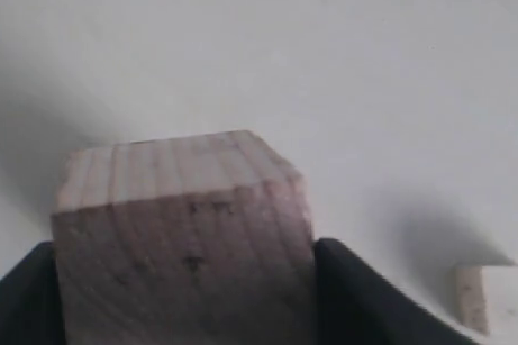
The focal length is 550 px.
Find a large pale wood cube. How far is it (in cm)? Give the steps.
Pixel: (182, 234)
Edge pixels: (62, 295), (312, 267)
Span in the image = sqrt((312 - 62)**2 + (295 - 267)**2) = 252 px
Real span ~ 4.7 cm
Depth = focal length * real span / span in the image = 550 * 4.7 / 252 = 10.3 cm
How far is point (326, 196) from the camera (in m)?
0.379
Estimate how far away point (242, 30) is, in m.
0.408
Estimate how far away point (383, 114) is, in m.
0.385
